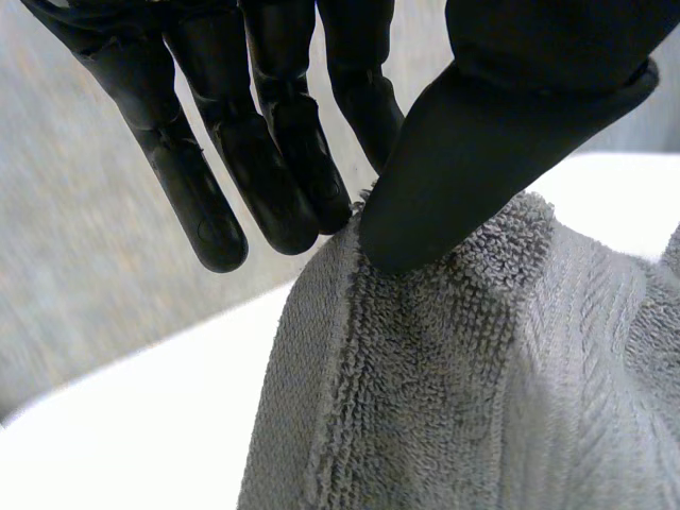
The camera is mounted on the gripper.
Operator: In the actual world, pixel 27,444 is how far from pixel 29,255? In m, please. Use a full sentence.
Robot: The actual distance between pixel 27,444 and pixel 29,255 is close to 0.26 m.
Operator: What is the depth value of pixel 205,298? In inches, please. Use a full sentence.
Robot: The range from the camera to pixel 205,298 is 28 in.
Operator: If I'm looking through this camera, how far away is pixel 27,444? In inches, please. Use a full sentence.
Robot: Pixel 27,444 is at a depth of 21 in.
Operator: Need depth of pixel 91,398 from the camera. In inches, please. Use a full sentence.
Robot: The camera sees pixel 91,398 at a depth of 24 in.
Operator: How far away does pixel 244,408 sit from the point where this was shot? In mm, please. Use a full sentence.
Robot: The distance from the camera to pixel 244,408 is 493 mm.
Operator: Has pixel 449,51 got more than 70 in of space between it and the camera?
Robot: No
